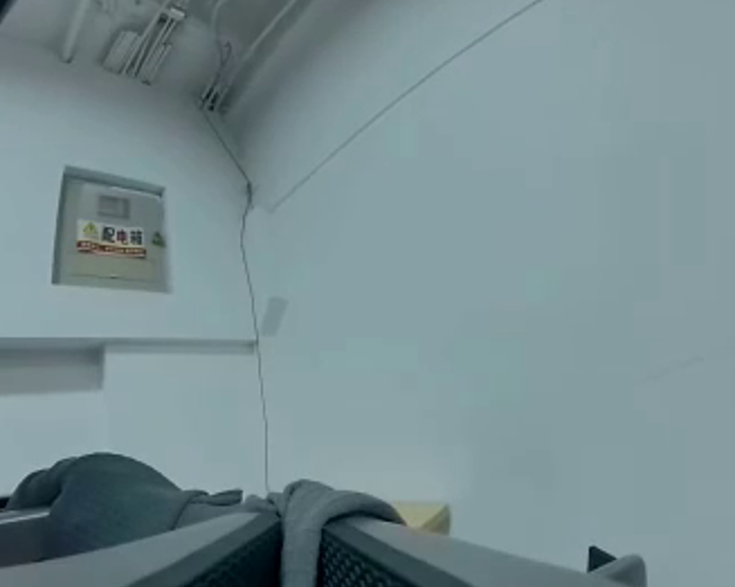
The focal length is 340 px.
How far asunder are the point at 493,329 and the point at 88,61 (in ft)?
7.622

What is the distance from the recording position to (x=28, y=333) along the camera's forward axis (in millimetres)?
736

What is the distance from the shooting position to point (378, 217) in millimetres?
1283

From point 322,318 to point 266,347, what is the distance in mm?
360

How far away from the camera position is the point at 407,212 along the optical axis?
1211 mm

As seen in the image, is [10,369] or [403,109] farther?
[403,109]

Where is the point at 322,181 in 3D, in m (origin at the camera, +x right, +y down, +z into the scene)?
(-0.191, -0.506, 1.487)

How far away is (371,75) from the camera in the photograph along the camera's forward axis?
137.3 cm

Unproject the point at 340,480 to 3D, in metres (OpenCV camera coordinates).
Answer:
(-0.089, 0.738, 1.217)

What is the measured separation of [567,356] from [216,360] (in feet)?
4.109

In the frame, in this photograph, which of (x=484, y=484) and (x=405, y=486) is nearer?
(x=484, y=484)

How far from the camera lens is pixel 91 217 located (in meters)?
1.086

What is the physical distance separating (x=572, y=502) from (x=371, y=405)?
707 mm

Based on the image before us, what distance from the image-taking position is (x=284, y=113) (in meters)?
1.711

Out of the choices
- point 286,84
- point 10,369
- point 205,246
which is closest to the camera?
point 10,369

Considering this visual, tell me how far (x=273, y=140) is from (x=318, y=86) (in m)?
0.377

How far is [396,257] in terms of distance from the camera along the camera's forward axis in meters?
1.217

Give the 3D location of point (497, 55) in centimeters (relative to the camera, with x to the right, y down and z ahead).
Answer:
(46.6, -81.5, 105.2)

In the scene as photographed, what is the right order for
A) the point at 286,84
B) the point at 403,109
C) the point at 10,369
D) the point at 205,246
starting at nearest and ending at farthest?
1. the point at 10,369
2. the point at 403,109
3. the point at 205,246
4. the point at 286,84

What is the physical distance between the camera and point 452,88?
114.8 cm

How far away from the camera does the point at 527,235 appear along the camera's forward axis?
962 millimetres

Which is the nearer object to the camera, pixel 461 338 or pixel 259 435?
pixel 461 338

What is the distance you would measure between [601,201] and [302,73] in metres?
1.554
